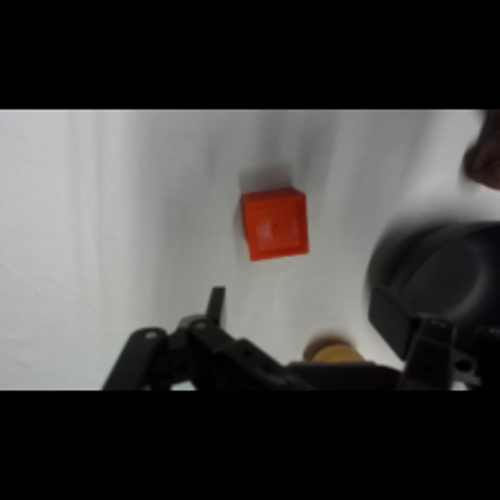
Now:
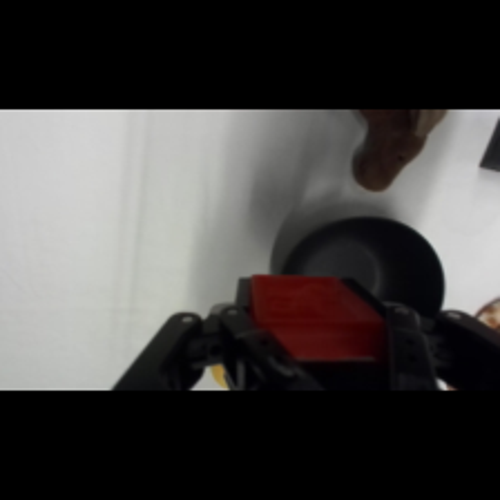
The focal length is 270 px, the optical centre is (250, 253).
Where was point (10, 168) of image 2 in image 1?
[81, 181]
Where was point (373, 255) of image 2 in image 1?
[480, 254]
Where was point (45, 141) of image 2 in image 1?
[122, 148]
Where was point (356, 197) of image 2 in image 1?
[466, 193]
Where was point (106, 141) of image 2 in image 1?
[193, 145]
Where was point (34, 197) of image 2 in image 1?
[111, 213]
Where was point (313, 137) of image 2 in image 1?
[428, 129]
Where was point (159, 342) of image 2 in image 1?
on the gripper
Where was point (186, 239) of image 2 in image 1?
hidden
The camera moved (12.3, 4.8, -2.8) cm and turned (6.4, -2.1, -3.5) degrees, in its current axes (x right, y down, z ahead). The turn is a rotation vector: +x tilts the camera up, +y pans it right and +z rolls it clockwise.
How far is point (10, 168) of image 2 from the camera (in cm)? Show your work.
In image 1: (81, 181)
Lens distortion: small
Corrected for the turn = (81, 181) rotated by (-6.4, 2.1, 3.5) degrees = (102, 204)
Parallax in x = 102 - 10 = 92 px
Pixels from centre = 102 - 250 = -148 px
Depth = (focal length * move right - pixels from centre * move ahead) / parallax = (270 * 12.3 - (-148) * (-2.8)) / 92 = (3321 - 414.4) / 92 = 2906.6 / 92 = 31.6 cm
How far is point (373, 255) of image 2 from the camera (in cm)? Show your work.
In image 1: (480, 254)
Lens distortion: small
Corrected for the turn = (480, 254) rotated by (-6.4, 2.1, 3.5) degrees = (499, 300)
Parallax in x = 499 - 373 = 126 px
Pixels from centre = 499 - 250 = 249 px
Depth = (focal length * move right - pixels from centre * move ahead) / parallax = (270 * 12.3 - 249 * (-2.8)) / 126 = (3321 - (-697.2)) / 126 = 4018.2 / 126 = 31.9 cm
